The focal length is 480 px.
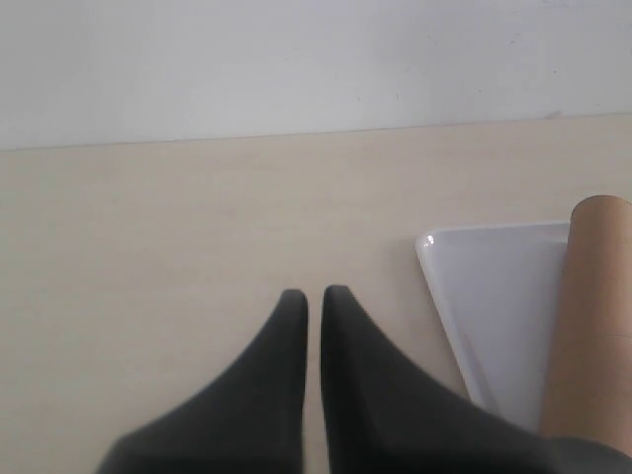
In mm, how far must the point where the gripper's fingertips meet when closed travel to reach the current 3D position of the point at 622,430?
198

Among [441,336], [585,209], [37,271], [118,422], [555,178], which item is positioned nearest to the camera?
[118,422]

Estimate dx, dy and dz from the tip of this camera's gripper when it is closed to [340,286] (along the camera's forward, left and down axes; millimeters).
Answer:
(281, -20, 27)

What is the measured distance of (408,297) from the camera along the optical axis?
386mm

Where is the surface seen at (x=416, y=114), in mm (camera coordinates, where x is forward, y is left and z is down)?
(664, -139, -138)

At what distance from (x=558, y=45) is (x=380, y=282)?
0.433 m

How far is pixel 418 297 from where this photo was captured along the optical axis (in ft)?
1.266

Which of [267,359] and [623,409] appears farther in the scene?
[623,409]

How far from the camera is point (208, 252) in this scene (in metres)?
0.449

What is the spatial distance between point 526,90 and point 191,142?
1.498 ft

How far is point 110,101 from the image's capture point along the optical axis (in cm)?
62.9

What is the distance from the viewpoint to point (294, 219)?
489 millimetres

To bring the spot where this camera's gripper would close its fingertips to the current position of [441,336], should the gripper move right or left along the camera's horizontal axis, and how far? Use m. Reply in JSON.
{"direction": "right", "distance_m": 0.090}

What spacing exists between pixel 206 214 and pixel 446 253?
0.243 metres

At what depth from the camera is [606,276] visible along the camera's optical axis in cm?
32.5

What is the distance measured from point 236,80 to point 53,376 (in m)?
0.411

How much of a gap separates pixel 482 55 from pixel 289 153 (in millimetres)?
276

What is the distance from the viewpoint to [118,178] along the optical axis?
22.87 inches

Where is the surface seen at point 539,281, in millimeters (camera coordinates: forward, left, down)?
(393, -181, 54)

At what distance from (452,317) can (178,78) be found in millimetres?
449

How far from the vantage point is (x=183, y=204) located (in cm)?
52.4

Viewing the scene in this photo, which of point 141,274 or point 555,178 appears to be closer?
point 141,274

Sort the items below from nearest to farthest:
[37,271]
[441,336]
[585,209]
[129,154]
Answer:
[441,336], [585,209], [37,271], [129,154]

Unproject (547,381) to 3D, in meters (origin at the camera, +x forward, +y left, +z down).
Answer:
(0.292, -0.139, 0.099)

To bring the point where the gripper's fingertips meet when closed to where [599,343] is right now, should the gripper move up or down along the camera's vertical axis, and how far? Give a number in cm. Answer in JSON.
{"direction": "down", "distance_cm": 4.2}

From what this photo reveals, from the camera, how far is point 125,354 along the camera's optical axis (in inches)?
13.83

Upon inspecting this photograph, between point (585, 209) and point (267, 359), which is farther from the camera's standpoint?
point (585, 209)
